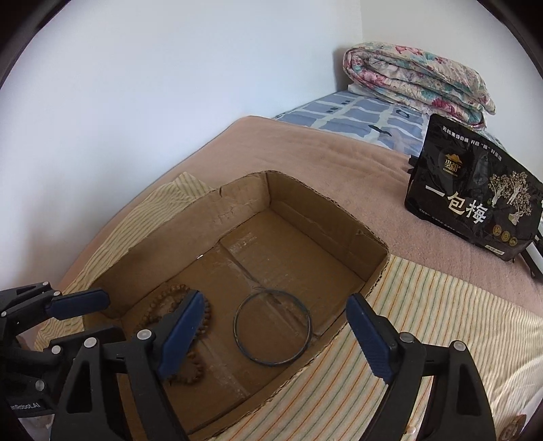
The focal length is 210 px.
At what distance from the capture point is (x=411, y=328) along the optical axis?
158mm

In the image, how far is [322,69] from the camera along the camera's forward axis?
65.5cm

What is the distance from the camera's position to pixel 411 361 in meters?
0.052

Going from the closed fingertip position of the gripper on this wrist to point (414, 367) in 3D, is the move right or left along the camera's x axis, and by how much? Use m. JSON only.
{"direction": "right", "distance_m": 0.048}

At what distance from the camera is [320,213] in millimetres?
203

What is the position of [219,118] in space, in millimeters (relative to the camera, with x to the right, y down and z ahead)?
(-129, -286, 438)

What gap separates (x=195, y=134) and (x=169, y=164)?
0.300 ft

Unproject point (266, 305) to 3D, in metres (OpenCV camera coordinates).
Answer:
(-0.006, 0.066, 0.190)

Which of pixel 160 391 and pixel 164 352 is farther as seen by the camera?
pixel 164 352

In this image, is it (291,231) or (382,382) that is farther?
(291,231)

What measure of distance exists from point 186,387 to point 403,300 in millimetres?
227

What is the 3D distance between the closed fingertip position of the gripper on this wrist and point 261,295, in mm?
72

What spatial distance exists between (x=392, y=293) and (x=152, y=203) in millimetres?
375

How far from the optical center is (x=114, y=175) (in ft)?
0.987

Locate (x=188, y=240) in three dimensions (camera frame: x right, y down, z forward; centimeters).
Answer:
(-9.1, 0.4, 21.5)

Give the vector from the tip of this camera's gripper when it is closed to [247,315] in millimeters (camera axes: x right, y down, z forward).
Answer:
(-24, 38, 56)

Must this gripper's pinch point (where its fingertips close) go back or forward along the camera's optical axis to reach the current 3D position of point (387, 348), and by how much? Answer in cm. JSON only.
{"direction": "back", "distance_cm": 6.6}

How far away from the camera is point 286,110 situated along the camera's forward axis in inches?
24.37

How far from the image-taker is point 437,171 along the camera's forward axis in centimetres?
19.5

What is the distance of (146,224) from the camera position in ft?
0.920

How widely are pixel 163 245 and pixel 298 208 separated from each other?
0.494 feet

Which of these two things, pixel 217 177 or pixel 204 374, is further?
pixel 217 177

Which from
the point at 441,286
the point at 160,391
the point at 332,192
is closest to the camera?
the point at 160,391

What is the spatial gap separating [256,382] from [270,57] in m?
0.707

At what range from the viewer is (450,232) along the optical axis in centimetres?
22.4

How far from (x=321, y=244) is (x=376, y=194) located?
142 millimetres

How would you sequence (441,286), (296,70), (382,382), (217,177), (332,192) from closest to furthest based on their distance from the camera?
(382,382) < (441,286) < (332,192) < (217,177) < (296,70)
